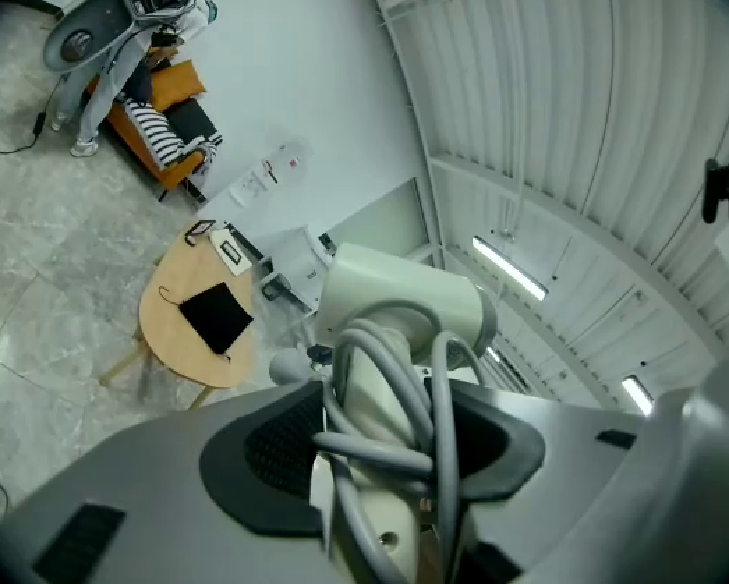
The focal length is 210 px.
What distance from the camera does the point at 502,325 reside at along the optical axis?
151.00 inches

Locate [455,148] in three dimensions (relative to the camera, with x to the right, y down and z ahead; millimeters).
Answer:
(1103, -1756, 2121)

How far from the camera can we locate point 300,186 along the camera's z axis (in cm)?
218.9

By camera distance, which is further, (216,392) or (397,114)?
(397,114)

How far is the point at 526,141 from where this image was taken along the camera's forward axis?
1.259 m

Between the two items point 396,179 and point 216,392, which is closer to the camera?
point 216,392

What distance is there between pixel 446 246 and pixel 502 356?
288.4cm

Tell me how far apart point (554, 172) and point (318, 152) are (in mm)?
2309

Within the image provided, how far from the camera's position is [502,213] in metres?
2.132

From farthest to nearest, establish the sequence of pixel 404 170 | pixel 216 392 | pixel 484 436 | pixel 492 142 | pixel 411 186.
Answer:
pixel 411 186, pixel 404 170, pixel 492 142, pixel 216 392, pixel 484 436

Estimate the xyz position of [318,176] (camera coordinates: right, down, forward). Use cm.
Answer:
(-53.9, -133.0, 220.2)

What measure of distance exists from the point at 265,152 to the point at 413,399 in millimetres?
2469

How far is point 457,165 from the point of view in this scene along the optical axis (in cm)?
207.6

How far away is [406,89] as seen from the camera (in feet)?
5.949

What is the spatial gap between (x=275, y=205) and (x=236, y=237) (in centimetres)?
61.0

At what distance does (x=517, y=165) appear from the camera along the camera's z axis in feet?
4.937

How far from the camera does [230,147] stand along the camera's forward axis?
5.251 ft
